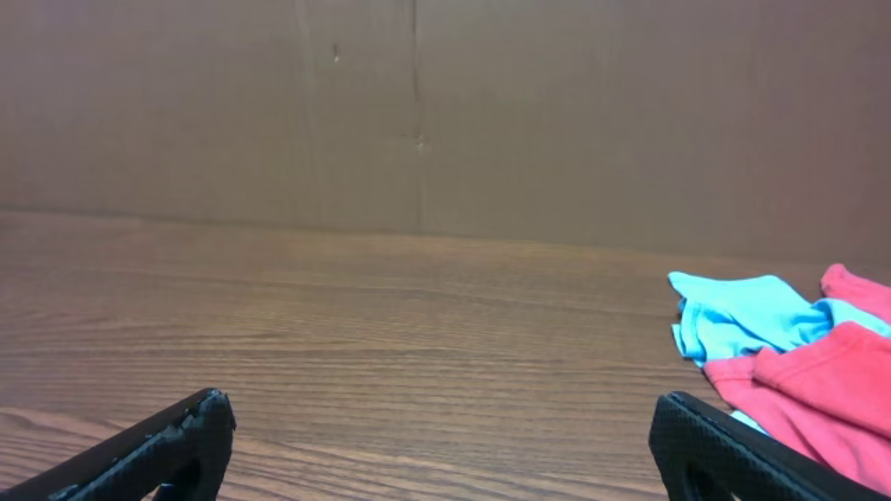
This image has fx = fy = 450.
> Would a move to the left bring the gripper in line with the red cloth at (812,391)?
no
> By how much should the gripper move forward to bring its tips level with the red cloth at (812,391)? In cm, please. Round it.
18 cm
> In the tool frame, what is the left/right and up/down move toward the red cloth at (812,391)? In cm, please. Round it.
right: 26 cm, down: 15 cm
